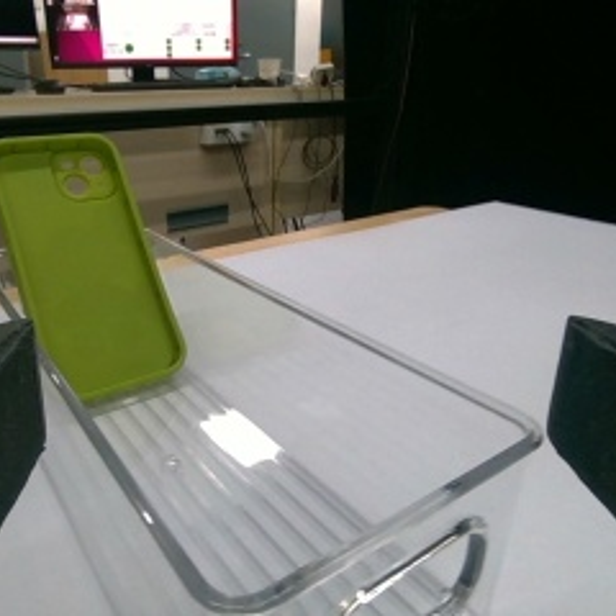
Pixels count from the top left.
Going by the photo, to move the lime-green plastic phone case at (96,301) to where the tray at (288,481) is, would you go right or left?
right
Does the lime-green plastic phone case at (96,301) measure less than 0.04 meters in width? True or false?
False
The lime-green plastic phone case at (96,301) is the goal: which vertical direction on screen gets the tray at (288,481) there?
up
